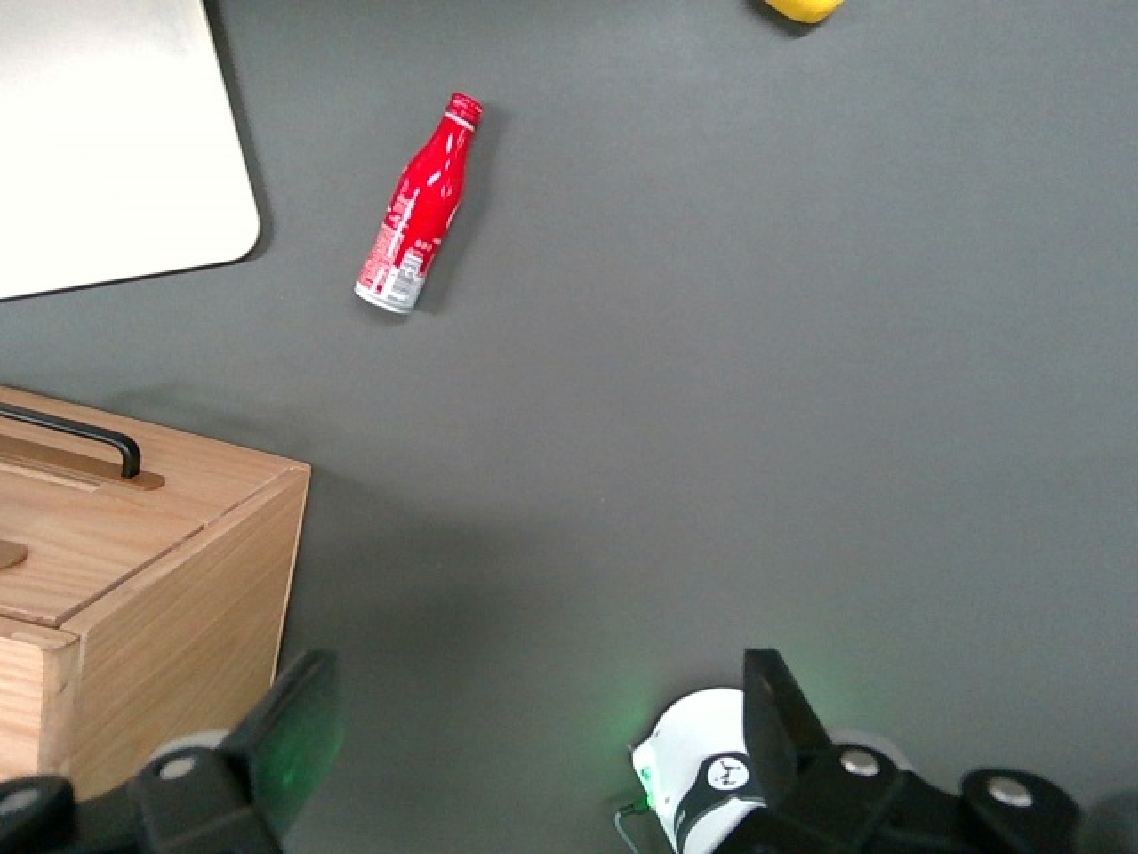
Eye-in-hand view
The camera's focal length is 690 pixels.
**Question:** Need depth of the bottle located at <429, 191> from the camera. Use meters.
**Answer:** 0.569 m

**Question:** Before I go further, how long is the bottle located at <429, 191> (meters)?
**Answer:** 0.187 m

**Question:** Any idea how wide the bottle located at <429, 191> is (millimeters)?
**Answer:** 52 mm

